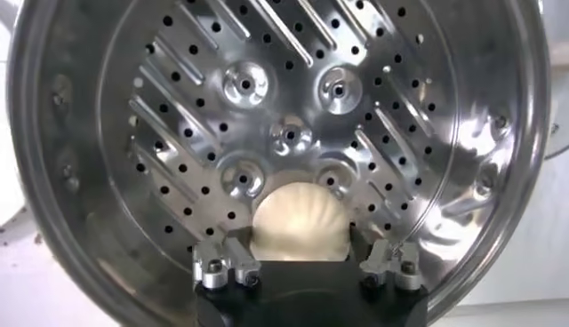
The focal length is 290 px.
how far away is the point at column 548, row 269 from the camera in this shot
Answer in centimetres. 48.2 cm.
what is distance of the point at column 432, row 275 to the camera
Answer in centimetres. 20.3 cm.
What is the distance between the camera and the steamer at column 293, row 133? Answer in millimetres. 237 mm.
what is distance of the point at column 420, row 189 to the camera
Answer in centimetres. 25.7 cm.
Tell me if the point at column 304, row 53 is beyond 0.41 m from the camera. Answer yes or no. No.
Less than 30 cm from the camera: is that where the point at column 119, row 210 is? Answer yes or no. Yes.
